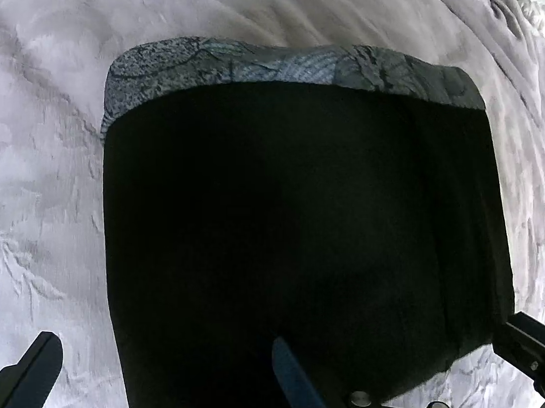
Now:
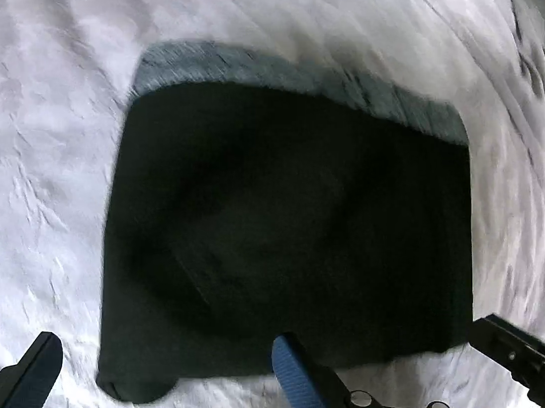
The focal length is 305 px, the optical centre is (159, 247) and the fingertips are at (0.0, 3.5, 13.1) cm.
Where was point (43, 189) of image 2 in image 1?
[25, 253]
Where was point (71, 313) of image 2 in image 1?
[91, 391]
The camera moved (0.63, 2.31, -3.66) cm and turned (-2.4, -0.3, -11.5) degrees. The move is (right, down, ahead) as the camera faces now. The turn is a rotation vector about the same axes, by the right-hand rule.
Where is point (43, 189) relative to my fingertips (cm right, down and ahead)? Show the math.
In image 1: (25, 253)
Lens distortion: too large to triangulate
Estimated depth ~ 21.0 cm
Right of the camera ~ -8.5 cm
Down from the camera ~ -4.3 cm
From the fingertips = (right, down, depth) - fingertips = (-8.5, -4.3, 21.0) - (0.0, 3.5, 13.1) = (-8.5, -7.8, 7.9) cm
Between the fingers? no
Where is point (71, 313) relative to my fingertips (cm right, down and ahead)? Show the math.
In image 1: (91, 391)
Lens distortion: too large to triangulate
Estimated depth ~ 20.1 cm
Right of the camera ~ -6.0 cm
Down from the camera ~ 4.6 cm
From the fingertips = (right, down, depth) - fingertips = (-6.0, 4.6, 20.1) - (0.0, 3.5, 13.1) = (-6.0, 1.1, 7.0) cm
Between the fingers? no
